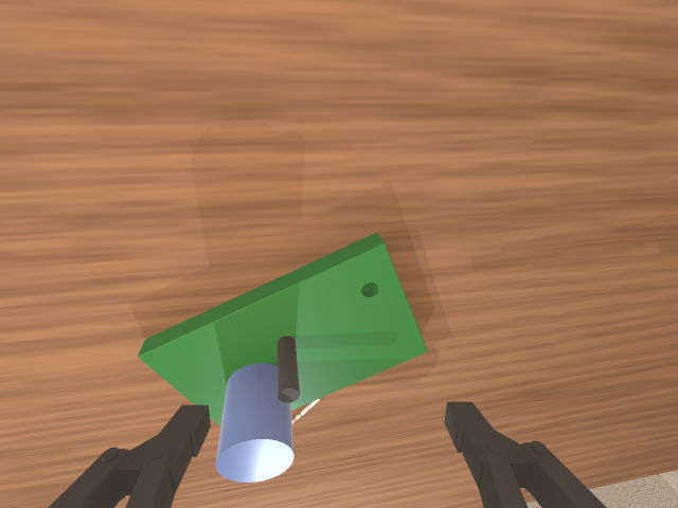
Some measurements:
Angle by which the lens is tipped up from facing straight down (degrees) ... 32
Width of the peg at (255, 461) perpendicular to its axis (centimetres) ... 5
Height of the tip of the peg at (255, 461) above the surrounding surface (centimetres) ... 6
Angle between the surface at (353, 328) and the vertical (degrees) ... 90
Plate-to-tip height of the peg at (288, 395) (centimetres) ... 4
